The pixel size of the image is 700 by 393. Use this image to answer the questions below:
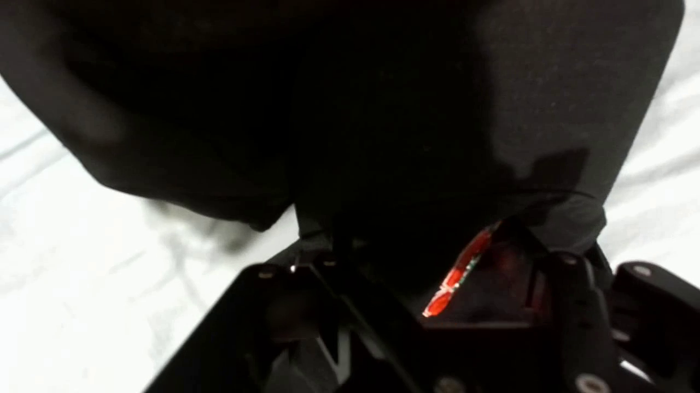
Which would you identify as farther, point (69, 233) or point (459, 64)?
point (69, 233)

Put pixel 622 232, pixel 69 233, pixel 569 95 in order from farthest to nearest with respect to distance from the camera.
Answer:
pixel 622 232 > pixel 69 233 > pixel 569 95

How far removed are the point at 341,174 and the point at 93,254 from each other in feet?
0.435

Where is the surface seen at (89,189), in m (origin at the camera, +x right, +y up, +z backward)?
(-0.114, 0.004, -0.175)

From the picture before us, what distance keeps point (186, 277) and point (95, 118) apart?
0.103 m

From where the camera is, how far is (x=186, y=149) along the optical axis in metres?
0.139

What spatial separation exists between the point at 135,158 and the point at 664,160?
0.734 feet

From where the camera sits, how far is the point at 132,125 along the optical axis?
0.422 ft

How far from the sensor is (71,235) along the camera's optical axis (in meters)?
0.187

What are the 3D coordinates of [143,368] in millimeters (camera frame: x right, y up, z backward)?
(-126, -102, -241)

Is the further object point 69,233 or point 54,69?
point 69,233

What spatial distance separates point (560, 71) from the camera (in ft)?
0.456

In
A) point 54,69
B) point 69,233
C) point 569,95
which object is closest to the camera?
point 54,69

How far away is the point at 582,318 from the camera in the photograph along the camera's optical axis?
0.090 m

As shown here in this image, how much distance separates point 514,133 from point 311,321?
99 mm

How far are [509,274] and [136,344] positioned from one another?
20.6 cm

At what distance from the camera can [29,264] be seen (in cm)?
19.4

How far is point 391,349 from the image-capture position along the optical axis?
0.079m

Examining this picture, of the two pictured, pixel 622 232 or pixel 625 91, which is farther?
pixel 622 232

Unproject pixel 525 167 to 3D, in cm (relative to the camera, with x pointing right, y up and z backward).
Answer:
(6.6, 1.2, -15.4)

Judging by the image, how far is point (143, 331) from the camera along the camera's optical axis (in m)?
0.224

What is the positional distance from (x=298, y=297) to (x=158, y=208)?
0.102m

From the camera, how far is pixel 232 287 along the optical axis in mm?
109
